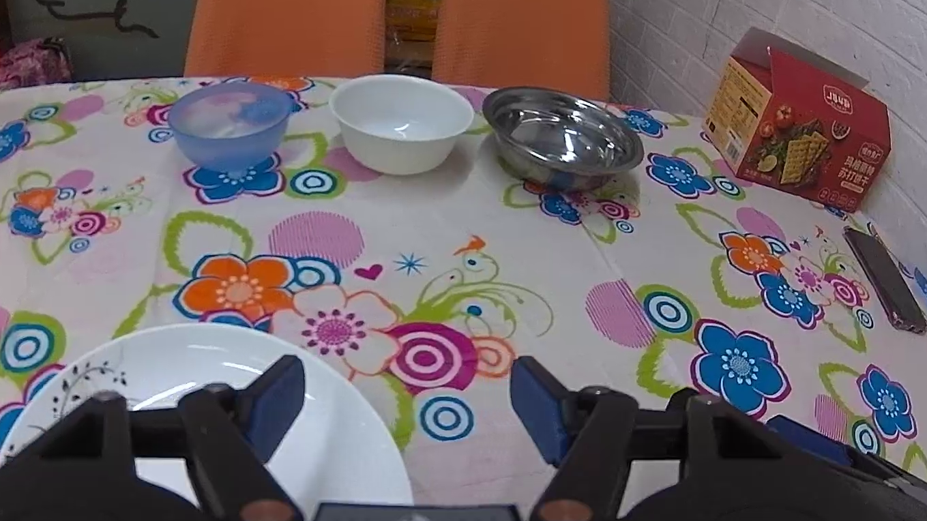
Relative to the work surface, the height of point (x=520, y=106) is 3.6 centimetres.
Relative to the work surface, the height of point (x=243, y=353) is 4.0 centimetres.
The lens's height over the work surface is 22.8 centimetres.
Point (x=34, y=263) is 0.0 centimetres above the work surface.
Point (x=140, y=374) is 3.0 centimetres above the work surface.
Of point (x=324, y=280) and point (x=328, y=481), point (x=328, y=481) is higher.
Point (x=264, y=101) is 3.4 centimetres above the work surface.
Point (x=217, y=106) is 3.0 centimetres above the work surface.
